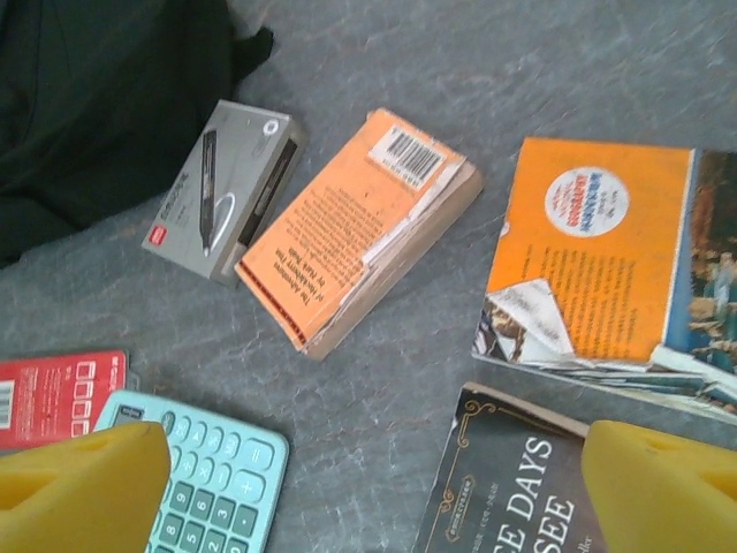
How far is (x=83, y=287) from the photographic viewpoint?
0.439 metres

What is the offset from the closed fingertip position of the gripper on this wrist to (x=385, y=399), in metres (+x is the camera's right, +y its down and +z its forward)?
(0.008, 0.052, 0.217)

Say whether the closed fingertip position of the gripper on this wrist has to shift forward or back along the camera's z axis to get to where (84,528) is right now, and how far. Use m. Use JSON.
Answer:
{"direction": "back", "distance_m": 0.024}

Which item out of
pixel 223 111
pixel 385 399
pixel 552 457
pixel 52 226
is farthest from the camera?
pixel 52 226

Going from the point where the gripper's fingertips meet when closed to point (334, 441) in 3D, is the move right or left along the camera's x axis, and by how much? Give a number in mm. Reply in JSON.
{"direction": "left", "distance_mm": 27}

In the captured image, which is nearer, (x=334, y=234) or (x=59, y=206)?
(x=334, y=234)

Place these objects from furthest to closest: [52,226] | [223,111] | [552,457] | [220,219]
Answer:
1. [52,226]
2. [223,111]
3. [220,219]
4. [552,457]

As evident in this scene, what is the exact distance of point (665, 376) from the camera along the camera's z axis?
0.243m

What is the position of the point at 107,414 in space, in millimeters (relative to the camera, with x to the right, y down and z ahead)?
(-197, 105, 332)

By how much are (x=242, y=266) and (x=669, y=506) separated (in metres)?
0.328

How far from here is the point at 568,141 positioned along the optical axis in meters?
0.310

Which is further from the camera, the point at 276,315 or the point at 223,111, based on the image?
the point at 223,111

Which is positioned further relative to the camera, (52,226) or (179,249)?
(52,226)

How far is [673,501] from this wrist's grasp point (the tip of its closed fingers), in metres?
0.052

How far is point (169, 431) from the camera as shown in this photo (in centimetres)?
33.1

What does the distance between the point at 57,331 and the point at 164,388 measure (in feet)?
0.501

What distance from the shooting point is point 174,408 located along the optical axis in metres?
0.336

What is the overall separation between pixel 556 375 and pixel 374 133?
8.58 inches

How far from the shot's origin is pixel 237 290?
1.235ft

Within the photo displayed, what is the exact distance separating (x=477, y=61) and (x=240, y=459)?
13.94 inches

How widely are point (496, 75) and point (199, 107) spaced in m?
0.255

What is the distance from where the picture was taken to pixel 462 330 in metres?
0.306

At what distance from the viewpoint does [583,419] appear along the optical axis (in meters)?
0.267

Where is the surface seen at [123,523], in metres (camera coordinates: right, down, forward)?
(-0.044, 0.045, 0.079)

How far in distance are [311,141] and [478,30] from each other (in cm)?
16.7

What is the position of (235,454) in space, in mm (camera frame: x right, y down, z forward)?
(-97, 128, 317)

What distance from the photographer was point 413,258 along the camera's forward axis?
12.82 inches
